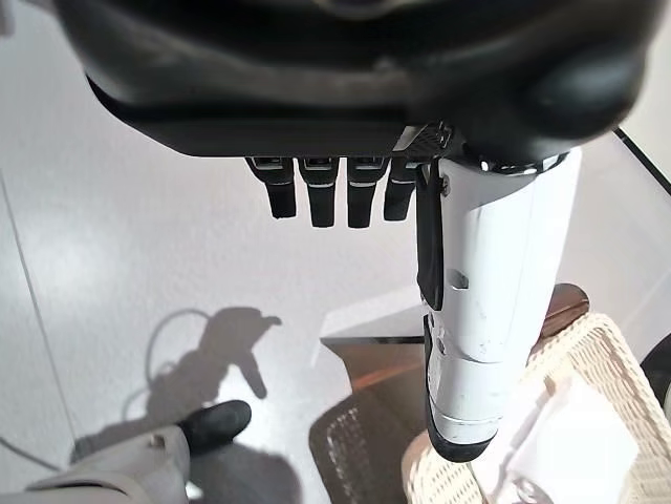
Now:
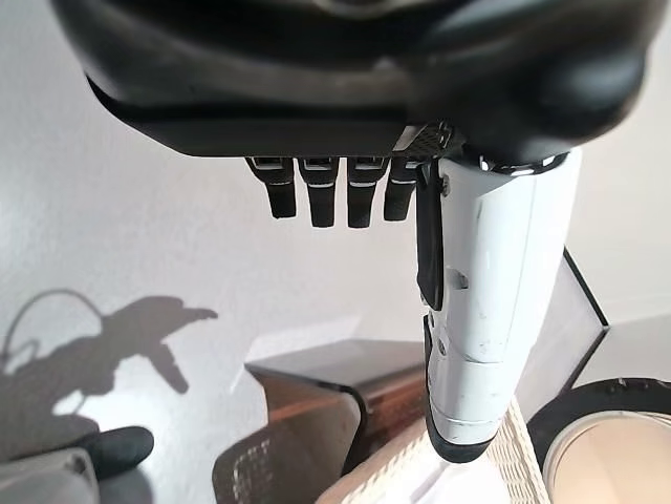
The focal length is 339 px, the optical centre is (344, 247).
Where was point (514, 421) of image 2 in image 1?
[612, 353]
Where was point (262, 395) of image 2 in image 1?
[342, 366]
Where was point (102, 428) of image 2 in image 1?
[206, 406]
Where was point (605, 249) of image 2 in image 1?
out of view
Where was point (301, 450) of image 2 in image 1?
[389, 416]
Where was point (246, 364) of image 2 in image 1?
[322, 339]
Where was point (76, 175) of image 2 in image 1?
[145, 192]
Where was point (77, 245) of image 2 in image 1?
[157, 251]
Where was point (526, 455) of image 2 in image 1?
[634, 388]
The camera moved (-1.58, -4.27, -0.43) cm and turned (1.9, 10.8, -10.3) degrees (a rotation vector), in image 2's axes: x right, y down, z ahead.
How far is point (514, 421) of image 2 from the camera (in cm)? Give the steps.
Match in image 1: (612, 353)
Lens distortion: small
Without the rotation = (612, 353) rotated by (-1.9, -10.8, 10.3) degrees = (503, 389)
Shift in y = 389 − 421 = -32 px
Pixels from centre = 389 − 247 = 142 px
Depth = (focal length × move down − pixels from centre × move ahead) / shift = (339 × (-4.27) − 142 × (-0.43)) / (-32) = (-1447.53 − (-61.06)) / (-32) = -1386.47 / (-32) = 43.3 cm
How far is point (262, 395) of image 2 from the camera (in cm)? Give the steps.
Match in image 1: (342, 366)
Lens distortion: small
Without the rotation = (342, 366) rotated by (-1.9, -10.8, 10.3) degrees = (254, 374)
Shift in y = 374 − 395 = -21 px
Pixels from centre = 374 − 247 = 127 px
Depth = (focal length × move down − pixels from centre × move ahead) / shift = (339 × (-4.27) − 127 × (-0.43)) / (-21) = (-1447.53 − (-54.61)) / (-21) = -1392.92 / (-21) = 66.3 cm
